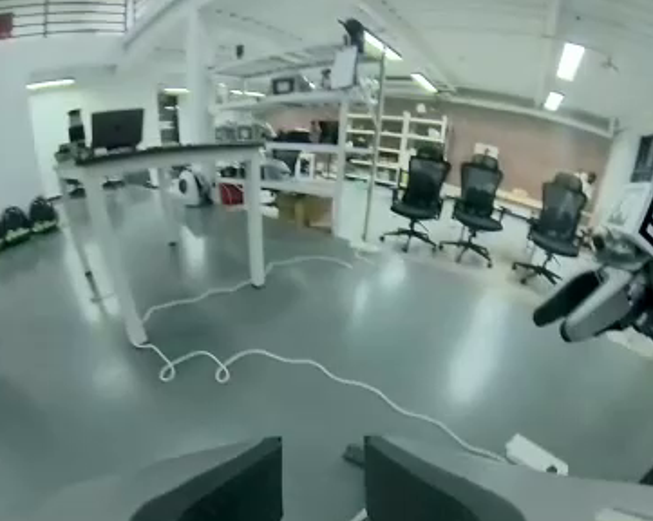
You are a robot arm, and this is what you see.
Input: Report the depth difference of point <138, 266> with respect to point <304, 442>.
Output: Roughly 1.04 m farther from the camera.
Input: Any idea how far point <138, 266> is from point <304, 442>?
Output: It comes to 1.74 m.
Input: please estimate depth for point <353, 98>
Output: Looks like 2.14 m.
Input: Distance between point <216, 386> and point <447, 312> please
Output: They're about 1.19 m apart.
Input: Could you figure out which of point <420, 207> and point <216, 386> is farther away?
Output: It would be point <420, 207>.
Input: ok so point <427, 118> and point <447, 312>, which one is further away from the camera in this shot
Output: point <427, 118>
